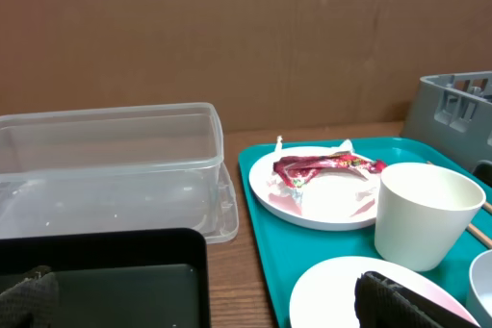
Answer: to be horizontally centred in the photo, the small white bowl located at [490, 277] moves left.
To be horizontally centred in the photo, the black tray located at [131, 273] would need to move right.
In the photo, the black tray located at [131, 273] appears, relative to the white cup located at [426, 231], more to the left.
